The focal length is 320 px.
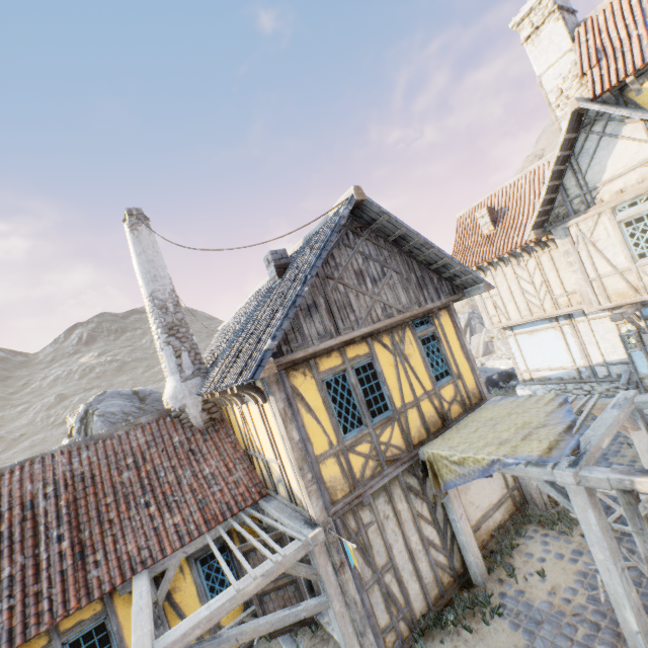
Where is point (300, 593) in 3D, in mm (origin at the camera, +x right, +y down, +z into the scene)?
(-557, 6321, 7590)

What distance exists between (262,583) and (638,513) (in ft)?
18.0

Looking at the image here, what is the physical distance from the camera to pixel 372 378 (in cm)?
721

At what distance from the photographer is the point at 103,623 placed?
6.43 meters

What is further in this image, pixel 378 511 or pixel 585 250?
pixel 585 250

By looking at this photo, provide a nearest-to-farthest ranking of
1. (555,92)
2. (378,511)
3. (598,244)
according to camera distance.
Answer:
(378,511)
(598,244)
(555,92)

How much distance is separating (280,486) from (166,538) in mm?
2702

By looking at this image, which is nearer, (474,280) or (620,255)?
(474,280)

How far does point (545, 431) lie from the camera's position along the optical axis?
19.4 ft

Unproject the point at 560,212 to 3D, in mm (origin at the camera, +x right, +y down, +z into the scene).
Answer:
(7867, -3723, 10781)

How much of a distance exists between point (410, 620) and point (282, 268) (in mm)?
8128

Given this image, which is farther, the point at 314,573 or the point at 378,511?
the point at 378,511

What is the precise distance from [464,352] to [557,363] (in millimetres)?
7741

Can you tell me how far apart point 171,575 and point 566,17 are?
19917mm

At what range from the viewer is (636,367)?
10203 millimetres

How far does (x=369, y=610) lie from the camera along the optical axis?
5.95 m

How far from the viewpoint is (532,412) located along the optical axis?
6.88 m

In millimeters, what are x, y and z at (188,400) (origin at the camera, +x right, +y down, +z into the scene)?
(-3924, 2219, 9406)

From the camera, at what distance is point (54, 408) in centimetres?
5950

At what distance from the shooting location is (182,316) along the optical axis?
10258mm

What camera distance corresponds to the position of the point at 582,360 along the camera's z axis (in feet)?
42.2

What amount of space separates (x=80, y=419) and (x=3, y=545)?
9082 millimetres

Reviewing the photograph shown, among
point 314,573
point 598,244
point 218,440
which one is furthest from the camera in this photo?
point 598,244
